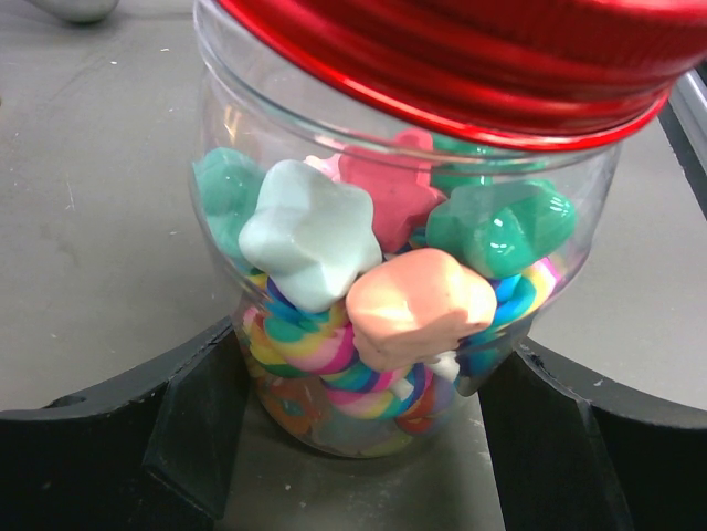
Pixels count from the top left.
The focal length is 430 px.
How big is the sideways gap from the hand to the red round lid, and which way? Roughly is fine.
Answer:
17 millimetres right.
How big is the sideways gap from the hand to the small jar, and which way? Roughly is fine.
Answer:
4 millimetres right.
What's the camera depth reading for the red round lid? Roughly is fine.
Answer:
About 49 millimetres.
